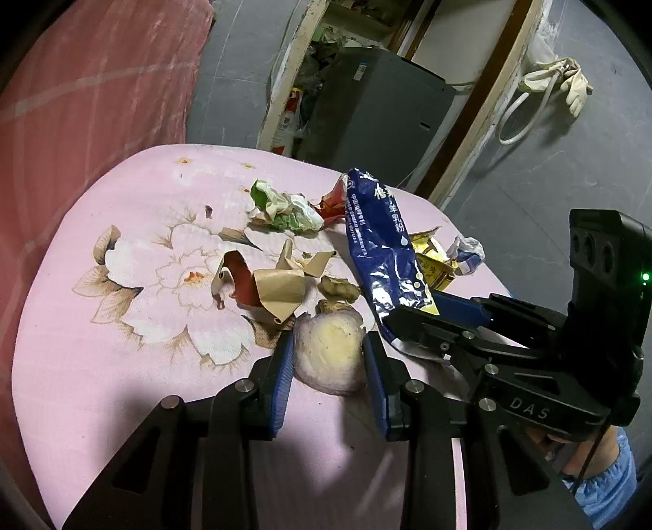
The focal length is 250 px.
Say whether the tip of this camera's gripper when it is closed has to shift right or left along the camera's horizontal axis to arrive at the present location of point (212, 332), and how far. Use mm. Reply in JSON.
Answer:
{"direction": "left", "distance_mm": 53}

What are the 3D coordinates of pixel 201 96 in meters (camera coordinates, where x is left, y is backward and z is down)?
(0.315, -0.447, -0.444)

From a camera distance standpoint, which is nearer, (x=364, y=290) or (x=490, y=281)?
(x=364, y=290)

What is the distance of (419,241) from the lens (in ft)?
0.69

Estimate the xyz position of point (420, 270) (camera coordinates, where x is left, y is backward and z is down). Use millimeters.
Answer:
(-63, -162, -3)

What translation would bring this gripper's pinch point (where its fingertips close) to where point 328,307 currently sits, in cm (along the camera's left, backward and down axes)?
(-0.1, -0.1, -1.7)

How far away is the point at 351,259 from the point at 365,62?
110.6cm

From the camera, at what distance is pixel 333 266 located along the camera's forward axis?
0.551 feet

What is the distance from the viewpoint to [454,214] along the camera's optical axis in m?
0.98

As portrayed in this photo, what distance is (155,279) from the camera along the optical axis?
0.357 ft

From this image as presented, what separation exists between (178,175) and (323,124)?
120.8 centimetres

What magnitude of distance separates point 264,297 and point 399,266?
9.4cm

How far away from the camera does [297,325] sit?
11.7 cm

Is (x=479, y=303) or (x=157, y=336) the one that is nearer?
(x=157, y=336)

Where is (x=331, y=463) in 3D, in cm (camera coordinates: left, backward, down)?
(-0.2, -8.3, 7.9)

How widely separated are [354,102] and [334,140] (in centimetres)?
21.7

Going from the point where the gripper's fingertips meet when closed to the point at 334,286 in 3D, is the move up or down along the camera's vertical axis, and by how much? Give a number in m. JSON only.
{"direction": "up", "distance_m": 0.028}

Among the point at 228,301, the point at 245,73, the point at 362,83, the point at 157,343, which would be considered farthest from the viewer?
the point at 362,83

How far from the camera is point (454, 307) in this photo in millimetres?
155

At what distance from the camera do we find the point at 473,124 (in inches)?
28.12

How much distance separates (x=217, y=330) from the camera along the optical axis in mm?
106

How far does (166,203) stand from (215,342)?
0.12m

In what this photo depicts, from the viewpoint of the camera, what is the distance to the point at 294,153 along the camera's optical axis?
1.51m

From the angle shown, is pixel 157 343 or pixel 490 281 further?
pixel 490 281

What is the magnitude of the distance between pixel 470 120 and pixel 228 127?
867 millimetres

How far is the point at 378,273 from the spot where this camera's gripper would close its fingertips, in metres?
0.06

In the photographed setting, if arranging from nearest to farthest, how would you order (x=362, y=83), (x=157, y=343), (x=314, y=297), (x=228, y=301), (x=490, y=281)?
1. (x=157, y=343)
2. (x=228, y=301)
3. (x=314, y=297)
4. (x=490, y=281)
5. (x=362, y=83)
